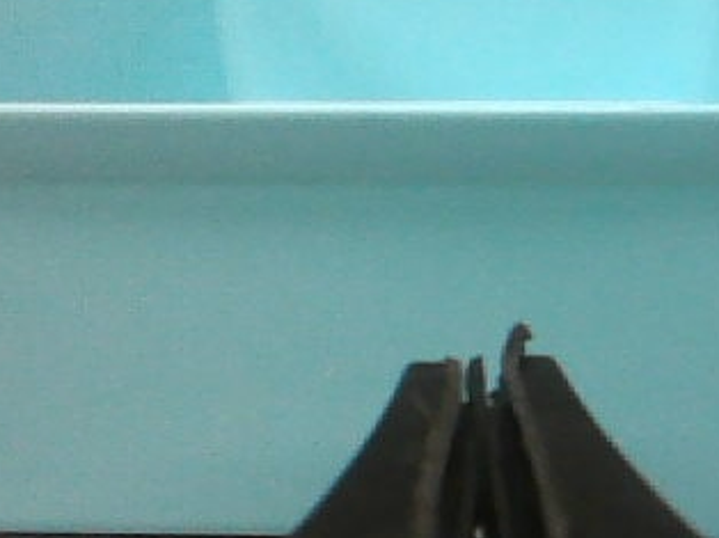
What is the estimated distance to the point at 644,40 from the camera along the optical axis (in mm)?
483

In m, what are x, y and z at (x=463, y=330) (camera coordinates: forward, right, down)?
(0.211, 0.019, 0.012)

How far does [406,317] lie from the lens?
21.1 cm

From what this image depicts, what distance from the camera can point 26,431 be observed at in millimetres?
243

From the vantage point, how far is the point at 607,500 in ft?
0.284

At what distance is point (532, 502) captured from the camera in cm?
9.2

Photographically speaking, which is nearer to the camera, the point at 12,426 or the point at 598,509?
the point at 598,509

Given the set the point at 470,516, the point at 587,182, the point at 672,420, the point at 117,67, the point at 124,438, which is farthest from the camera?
the point at 117,67

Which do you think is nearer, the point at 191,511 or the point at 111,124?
the point at 111,124

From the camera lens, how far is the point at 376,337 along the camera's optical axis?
0.706 ft

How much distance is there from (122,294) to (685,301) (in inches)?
4.14

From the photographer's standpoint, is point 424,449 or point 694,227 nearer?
point 424,449

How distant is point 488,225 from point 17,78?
19.0 centimetres

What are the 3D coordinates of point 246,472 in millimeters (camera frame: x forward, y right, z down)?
(239, -23, 41)

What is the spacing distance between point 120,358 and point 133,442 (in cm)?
2.1

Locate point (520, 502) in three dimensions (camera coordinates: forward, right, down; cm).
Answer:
(9.7, 1.4, 2.0)

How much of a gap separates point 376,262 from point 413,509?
120mm

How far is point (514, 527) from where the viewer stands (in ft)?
0.335

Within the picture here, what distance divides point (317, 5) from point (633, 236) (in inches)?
13.17

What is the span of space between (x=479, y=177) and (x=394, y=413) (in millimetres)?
90

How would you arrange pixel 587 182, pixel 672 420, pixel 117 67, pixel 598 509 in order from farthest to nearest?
pixel 117 67
pixel 672 420
pixel 587 182
pixel 598 509

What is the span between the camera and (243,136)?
19.7 cm

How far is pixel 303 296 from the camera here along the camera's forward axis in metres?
0.213
